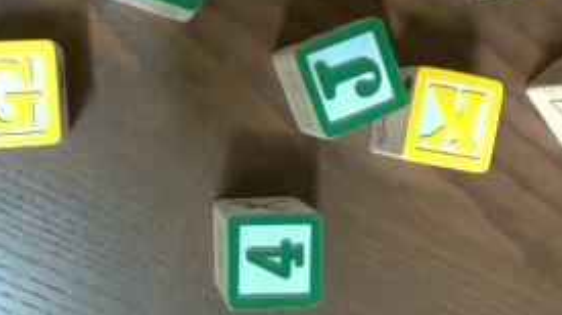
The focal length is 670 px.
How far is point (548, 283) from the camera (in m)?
0.26
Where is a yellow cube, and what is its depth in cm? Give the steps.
Pixel: (438, 133)
Edge pixels: (429, 162), (446, 70)
Span in the image = √((446 - 429)² + (162 - 70)²) = 94 px
Actual span ≈ 3.0 cm
Depth = focal length × actual span / span in the image = 670 × 3.0 / 94 = 21.4 cm
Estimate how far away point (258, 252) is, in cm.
20.6
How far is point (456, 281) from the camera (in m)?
0.25
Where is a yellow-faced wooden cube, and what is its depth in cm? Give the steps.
Pixel: (7, 74)
Edge pixels: (4, 41), (11, 145)
Span in the image = √((11 - 4)² + (145 - 41)²) = 104 px
Actual span ≈ 3.0 cm
Depth = focal length × actual span / span in the image = 670 × 3.0 / 104 = 19.3 cm
